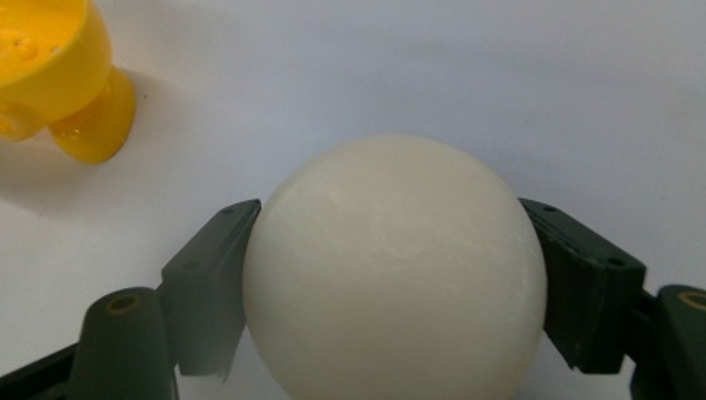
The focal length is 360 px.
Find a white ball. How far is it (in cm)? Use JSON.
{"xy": [395, 279], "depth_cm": 6.9}
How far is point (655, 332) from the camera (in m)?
0.06
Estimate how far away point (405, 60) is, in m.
0.17
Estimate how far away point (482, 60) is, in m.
0.16
